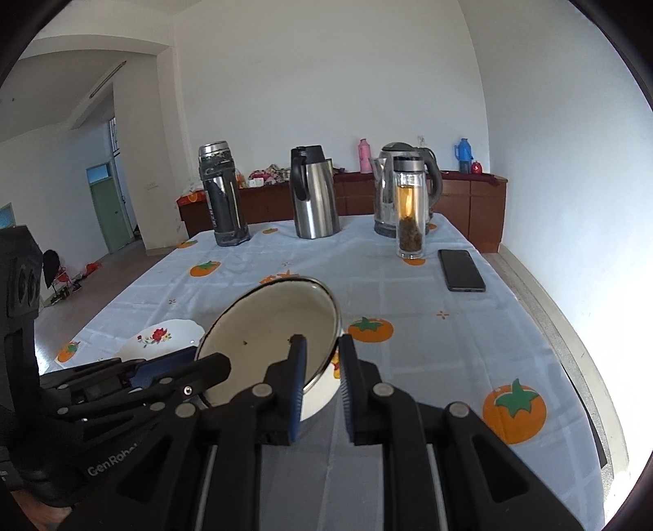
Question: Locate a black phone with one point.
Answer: 460,270

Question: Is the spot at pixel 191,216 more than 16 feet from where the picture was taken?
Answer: no

